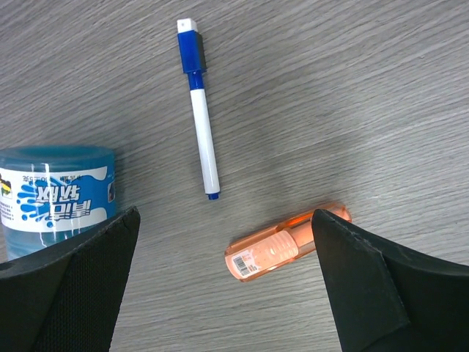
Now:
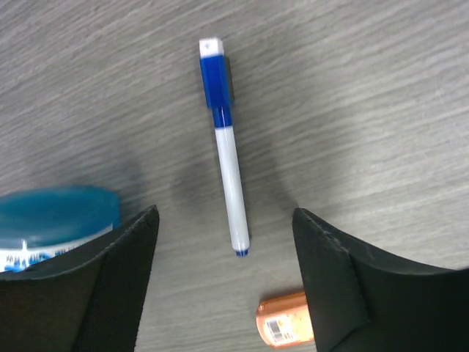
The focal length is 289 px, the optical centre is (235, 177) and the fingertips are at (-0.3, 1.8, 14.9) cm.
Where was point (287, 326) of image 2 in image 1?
[250, 260]
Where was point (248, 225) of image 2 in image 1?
[219, 175]
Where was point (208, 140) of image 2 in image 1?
[187, 103]
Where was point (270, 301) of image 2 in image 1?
[237, 241]
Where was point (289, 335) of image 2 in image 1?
[253, 267]
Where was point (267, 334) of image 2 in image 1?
[236, 269]
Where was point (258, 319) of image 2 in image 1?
[226, 258]
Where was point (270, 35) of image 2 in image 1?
[232, 17]
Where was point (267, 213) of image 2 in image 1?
[234, 163]
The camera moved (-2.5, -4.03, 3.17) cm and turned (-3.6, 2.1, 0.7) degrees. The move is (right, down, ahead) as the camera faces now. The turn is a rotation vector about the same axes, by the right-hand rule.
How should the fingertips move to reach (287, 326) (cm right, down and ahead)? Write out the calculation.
In image 1: (250, 260)
Lens distortion: small
With the camera's turn undone = (250, 260) rotated by (3.6, -2.1, -0.7) degrees = (240, 240)
Parallax in y = 240 - 326 = -86 px
Pixels from centre = 240 - 177 = 63 px
Depth = (focal length * move down - pixels from centre * move ahead) / parallax = (289 * (-4.03) - 63 * 3.17) / (-86) = (-1164.67 - 199.71) / (-86) = -1364.38 / (-86) = 15.9 cm
Right of the camera = (x - centre x) * depth / focal length = (287 - 235) * 15.9 / 289 = 2.9 cm
Down from the camera = (y - centre y) * depth / focal length = (326 - 177) * 15.9 / 289 = 8.2 cm
Offset = (right, down, depth) - fingertips = (2.9, 8.2, 15.9) - (-0.3, 1.8, 14.9) = (3.2, 6.4, 1.0) cm
If I closed now, would that point be between the fingertips? no
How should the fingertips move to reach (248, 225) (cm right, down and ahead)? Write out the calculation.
In image 1: (219, 175)
Lens distortion: small
With the camera's turn undone = (219, 175) rotated by (3.6, -2.1, -0.7) degrees = (208, 157)
Parallax in y = 157 - 225 = -68 px
Pixels from centre = 157 - 177 = -20 px
Depth = (focal length * move down - pixels from centre * move ahead) / parallax = (289 * (-4.03) - (-20) * 3.17) / (-68) = (-1164.67 - (-63.4)) / (-68) = -1101.27 / (-68) = 16.2 cm
Right of the camera = (x - centre x) * depth / focal length = (248 - 235) * 16.2 / 289 = 0.7 cm
Down from the camera = (y - centre y) * depth / focal length = (225 - 177) * 16.2 / 289 = 2.7 cm
Offset = (right, down, depth) - fingertips = (0.7, 2.7, 16.2) - (-0.3, 1.8, 14.9) = (1.0, 0.9, 1.3) cm
If I closed now, would that point be between the fingertips? maybe
